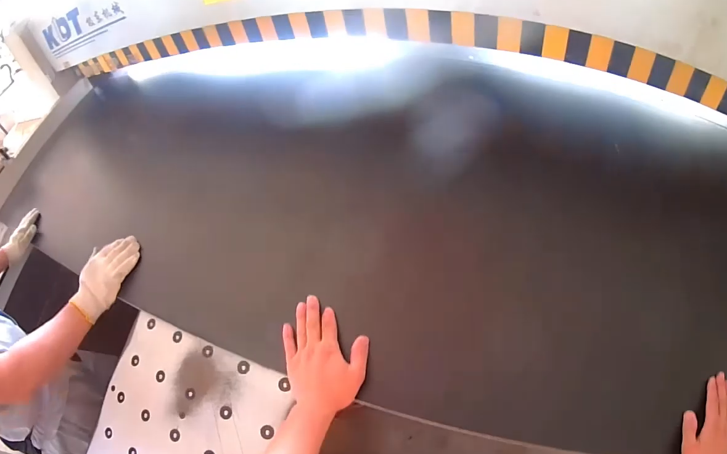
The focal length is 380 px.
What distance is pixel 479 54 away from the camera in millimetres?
745

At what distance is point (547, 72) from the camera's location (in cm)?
68.5

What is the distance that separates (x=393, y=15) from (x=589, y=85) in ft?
1.495

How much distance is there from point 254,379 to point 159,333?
225 mm

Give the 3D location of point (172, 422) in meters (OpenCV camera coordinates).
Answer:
(-0.317, 0.310, 0.499)

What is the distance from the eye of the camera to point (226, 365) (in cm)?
54.1

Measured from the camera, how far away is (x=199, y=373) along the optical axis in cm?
54.0

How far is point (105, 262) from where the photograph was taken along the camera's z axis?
0.637 metres

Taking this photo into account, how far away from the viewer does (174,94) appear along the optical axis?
1.065 m

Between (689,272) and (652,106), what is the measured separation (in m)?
0.378

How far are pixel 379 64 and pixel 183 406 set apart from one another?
78.5 cm

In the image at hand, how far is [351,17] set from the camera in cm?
80.0

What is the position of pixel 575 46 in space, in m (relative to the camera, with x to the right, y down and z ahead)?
(0.441, -0.396, 0.647)

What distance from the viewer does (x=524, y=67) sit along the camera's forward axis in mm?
703

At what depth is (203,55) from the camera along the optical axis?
3.414 ft

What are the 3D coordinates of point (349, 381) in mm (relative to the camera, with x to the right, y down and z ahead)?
(-20, 198, 459)

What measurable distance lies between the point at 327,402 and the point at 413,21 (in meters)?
0.766

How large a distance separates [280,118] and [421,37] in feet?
1.210
